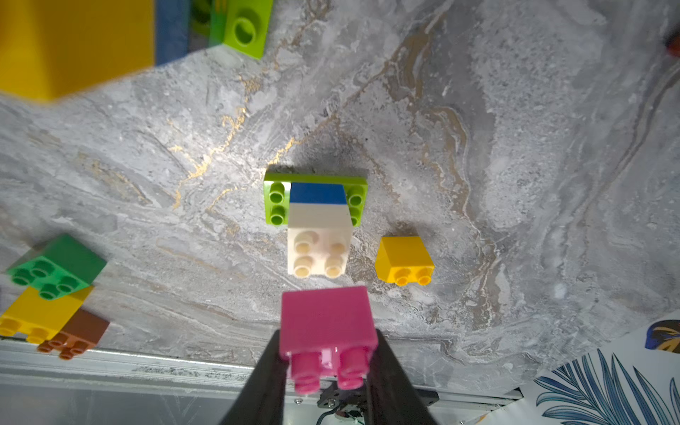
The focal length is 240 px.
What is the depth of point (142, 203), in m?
0.15
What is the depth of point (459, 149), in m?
0.15
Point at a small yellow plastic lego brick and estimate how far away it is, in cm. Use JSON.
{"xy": [404, 264], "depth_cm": 16.6}
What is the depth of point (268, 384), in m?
0.07
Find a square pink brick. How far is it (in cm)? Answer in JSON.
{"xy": [329, 337], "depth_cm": 8.0}
